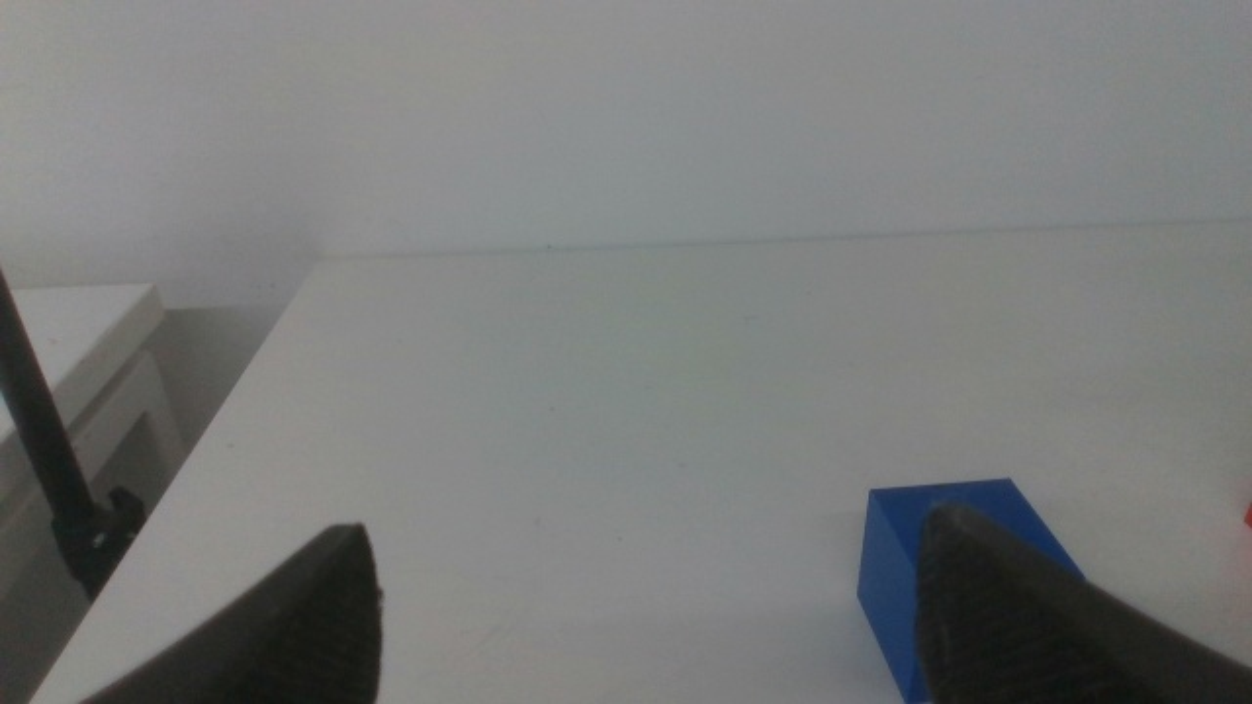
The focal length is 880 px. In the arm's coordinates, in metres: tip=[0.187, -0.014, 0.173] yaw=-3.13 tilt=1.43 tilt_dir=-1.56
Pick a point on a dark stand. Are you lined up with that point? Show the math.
Dark stand: pixel (47, 470)
Spot straight below the gripper: below the picture
Offset right in the picture ≈ -0.282 m
Offset up in the picture ≈ 0.256 m
Picture right, in the arm's axes = (cos(yaw), sin(yaw)) = (cos(-3.13), sin(-3.13)) = (-1.000, -0.012)
Picture up, in the arm's axes = (-sin(yaw), cos(yaw)) = (0.012, -1.000)
Move = offset right × picture right + offset up × picture up = -0.282 × (-1.000, -0.012) + 0.256 × (0.012, -1.000) = (0.285, -0.253) m
New position = tip + move = (0.187, -0.014) + (0.285, -0.253) = (0.472, -0.267) m
Length of the move = √(0.285² + (-0.253)²) = 0.381 m
Lined up (within 0.02 m)? 0.381 ≥ 0.02, so no
